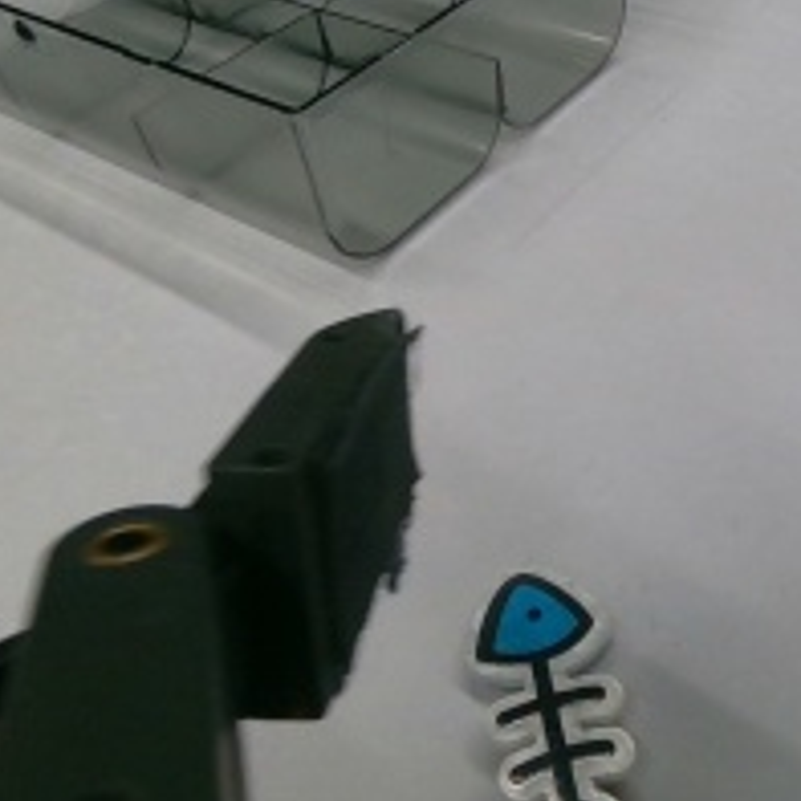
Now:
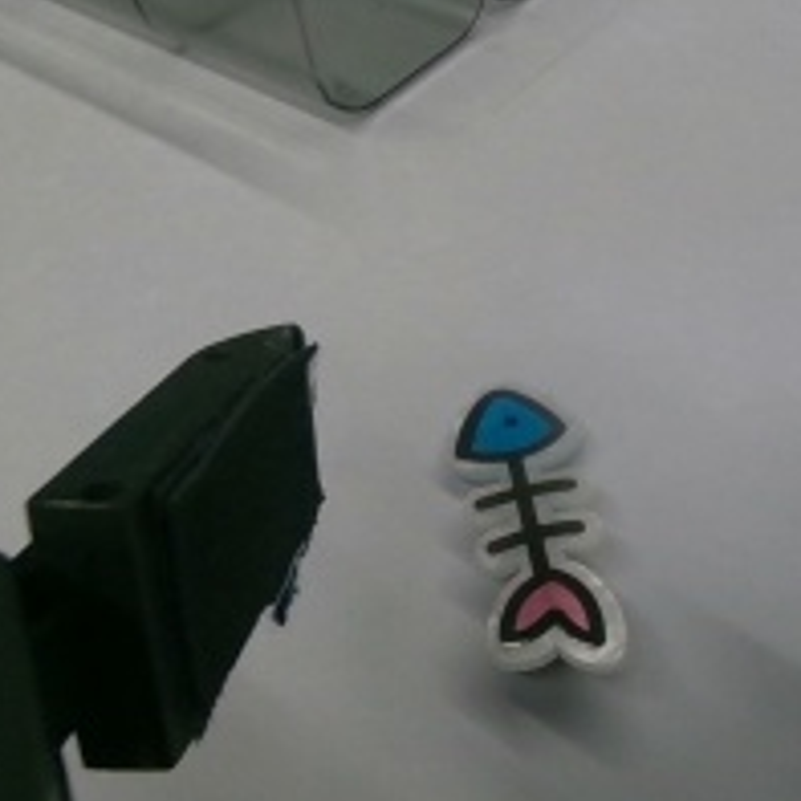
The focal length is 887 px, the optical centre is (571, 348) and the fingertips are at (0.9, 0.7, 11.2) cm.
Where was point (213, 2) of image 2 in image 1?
[224, 147]
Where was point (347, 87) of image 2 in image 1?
[361, 230]
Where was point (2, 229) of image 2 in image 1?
[14, 398]
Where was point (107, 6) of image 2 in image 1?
[123, 150]
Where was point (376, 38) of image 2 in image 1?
[389, 178]
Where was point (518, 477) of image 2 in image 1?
[544, 687]
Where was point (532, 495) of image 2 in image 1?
[558, 705]
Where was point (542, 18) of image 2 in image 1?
[558, 144]
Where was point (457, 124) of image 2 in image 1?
[474, 265]
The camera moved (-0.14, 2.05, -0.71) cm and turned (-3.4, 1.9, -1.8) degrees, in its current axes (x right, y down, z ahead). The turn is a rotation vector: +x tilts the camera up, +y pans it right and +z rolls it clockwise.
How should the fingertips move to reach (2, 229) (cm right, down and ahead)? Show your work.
Same point in image 1: (14, 398)
Lens distortion: small
Corrected for the turn = (14, 398) rotated by (3.4, -1.9, 1.8) degrees = (-28, 327)
Parallax in y = 327 - 229 = 98 px
Pixels from centre = 327 - 348 = -21 px
Depth = (focal length * move down - pixels from centre * move ahead) / parallax = (887 * 2.05 - (-21) * (-0.71)) / 98 = (1818.35 - 14.91) / 98 = 1803.44 / 98 = 18.4 cm
Right of the camera = (x - centre x) * depth / focal length = (2 - 571) * 18.4 / 887 = -11.8 cm
Down from the camera = (y - centre y) * depth / focal length = (229 - 348) * 18.4 / 887 = -2.5 cm
Offset = (right, down, depth) - fingertips = (-11.8, -2.5, 18.4) - (0.9, 0.7, 11.2) = (-12.7, -3.2, 7.2) cm
Between the fingers? no
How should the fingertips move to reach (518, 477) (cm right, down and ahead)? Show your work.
Same point in image 1: (544, 687)
Lens distortion: small
Corrected for the turn = (544, 687) rotated by (3.4, -1.9, 1.8) degrees = (506, 627)
Parallax in y = 627 - 477 = 150 px
Pixels from centre = 627 - 348 = 279 px
Depth = (focal length * move down - pixels from centre * move ahead) / parallax = (887 * 2.05 - 279 * (-0.71)) / 150 = (1818.35 - (-198.09)) / 150 = 2016.44 / 150 = 13.4 cm
Right of the camera = (x - centre x) * depth / focal length = (518 - 571) * 13.4 / 887 = -0.8 cm
Down from the camera = (y - centre y) * depth / focal length = (477 - 348) * 13.4 / 887 = 1.9 cm
Offset = (right, down, depth) - fingertips = (-0.8, 1.9, 13.4) - (0.9, 0.7, 11.2) = (-1.7, 1.2, 2.2) cm
Between the fingers? no
